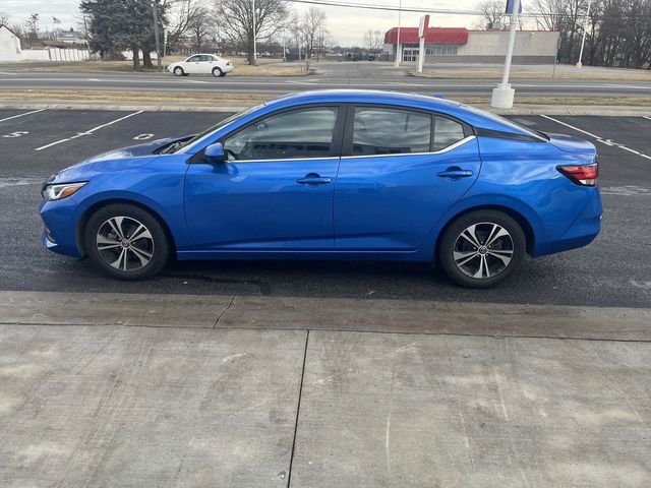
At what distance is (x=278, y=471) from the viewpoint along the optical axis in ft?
8.10

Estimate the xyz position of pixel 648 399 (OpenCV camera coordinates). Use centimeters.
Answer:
(178, 85, 300)

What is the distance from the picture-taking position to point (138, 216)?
4.35m

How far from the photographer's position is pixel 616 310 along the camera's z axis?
4105mm

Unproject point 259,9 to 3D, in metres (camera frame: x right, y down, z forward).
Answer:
(-7.87, -28.11, 65.38)

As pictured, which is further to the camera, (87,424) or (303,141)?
(303,141)

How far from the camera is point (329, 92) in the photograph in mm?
4621

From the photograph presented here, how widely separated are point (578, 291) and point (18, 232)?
5.48 meters

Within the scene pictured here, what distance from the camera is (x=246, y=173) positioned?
13.8 feet

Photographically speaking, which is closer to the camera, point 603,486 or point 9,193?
point 603,486

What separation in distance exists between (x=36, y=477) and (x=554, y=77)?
131 feet

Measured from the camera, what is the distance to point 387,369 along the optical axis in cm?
324

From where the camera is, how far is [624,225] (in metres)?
6.27

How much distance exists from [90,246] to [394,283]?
99.7 inches

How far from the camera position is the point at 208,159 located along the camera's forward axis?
4203mm

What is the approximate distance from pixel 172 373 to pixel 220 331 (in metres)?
0.55

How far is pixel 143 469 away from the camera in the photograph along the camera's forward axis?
248 cm

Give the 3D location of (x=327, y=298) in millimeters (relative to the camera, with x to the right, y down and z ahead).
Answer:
(12, 429, 4297)

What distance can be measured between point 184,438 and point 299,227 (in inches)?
80.1

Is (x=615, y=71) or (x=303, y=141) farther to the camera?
(x=615, y=71)

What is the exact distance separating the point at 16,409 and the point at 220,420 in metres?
1.09

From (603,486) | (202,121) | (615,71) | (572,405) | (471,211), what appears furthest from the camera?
(615,71)

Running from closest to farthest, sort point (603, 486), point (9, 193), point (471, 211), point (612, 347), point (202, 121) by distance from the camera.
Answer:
point (603, 486) → point (612, 347) → point (471, 211) → point (9, 193) → point (202, 121)
